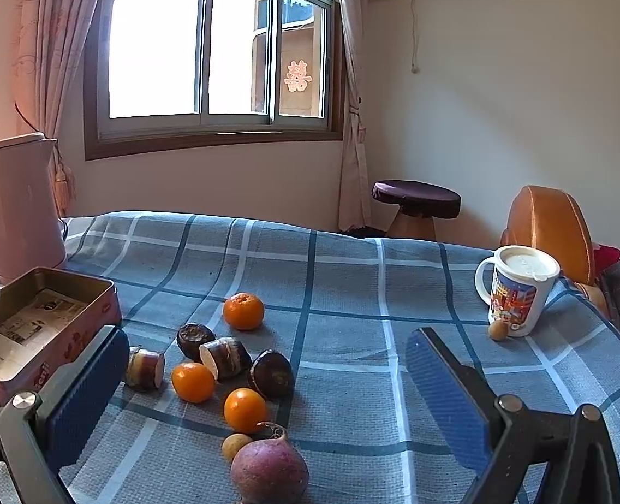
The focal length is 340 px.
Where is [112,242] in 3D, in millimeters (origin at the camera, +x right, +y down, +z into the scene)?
(-344, -13, 513)

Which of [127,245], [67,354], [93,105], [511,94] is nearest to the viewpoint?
[67,354]

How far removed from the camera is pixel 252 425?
233mm

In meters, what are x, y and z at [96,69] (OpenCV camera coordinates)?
(-0.790, -0.692, 0.935)

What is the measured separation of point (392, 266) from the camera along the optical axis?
486mm

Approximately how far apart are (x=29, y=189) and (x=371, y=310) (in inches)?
20.83

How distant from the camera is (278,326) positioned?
0.393 m

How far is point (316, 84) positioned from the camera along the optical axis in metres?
2.228

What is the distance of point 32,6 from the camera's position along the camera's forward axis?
0.571m

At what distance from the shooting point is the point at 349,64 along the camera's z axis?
85.32 inches

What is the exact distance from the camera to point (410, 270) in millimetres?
481

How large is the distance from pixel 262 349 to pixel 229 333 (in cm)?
4.7

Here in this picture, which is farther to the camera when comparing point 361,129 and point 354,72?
point 361,129

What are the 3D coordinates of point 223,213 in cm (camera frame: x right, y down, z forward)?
(-45.0, -20.2, 170.3)

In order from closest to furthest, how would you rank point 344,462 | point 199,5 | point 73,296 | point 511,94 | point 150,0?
point 344,462, point 73,296, point 150,0, point 199,5, point 511,94

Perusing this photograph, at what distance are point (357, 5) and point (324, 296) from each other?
7.743 ft

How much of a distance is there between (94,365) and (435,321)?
16.49 inches

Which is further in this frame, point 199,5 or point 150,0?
point 199,5

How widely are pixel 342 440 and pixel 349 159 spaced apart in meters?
2.400

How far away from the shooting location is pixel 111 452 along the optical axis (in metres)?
0.193

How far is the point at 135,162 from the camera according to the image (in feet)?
3.973

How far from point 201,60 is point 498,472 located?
1741 millimetres

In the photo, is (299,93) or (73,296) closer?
(73,296)
